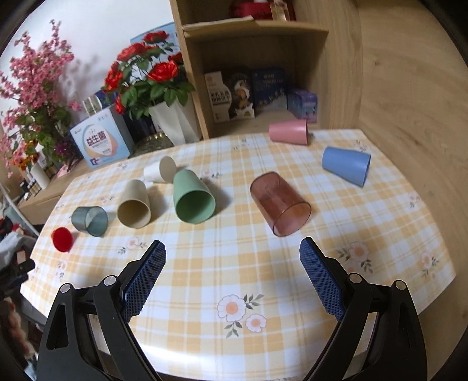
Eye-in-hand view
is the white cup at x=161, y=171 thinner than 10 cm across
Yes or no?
Yes.

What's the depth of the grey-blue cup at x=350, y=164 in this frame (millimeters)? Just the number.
310

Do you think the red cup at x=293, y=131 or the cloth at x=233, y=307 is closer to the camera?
cloth

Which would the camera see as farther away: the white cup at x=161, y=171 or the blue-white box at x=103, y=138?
blue-white box

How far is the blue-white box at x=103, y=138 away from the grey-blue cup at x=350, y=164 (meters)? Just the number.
0.860

